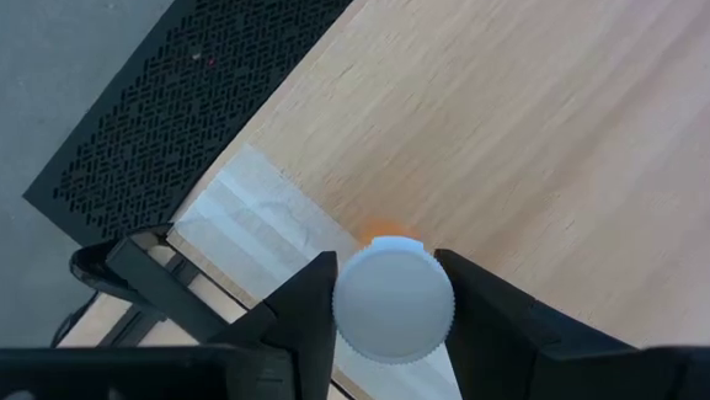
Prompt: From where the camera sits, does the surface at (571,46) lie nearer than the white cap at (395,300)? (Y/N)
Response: N

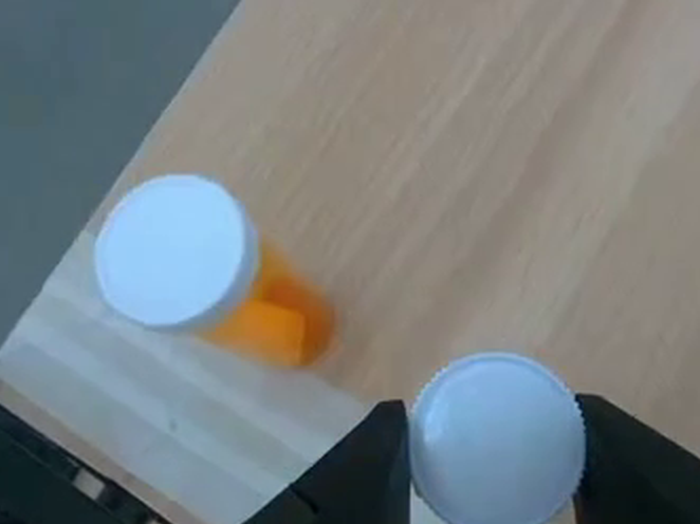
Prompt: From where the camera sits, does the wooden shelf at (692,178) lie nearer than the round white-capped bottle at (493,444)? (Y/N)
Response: N

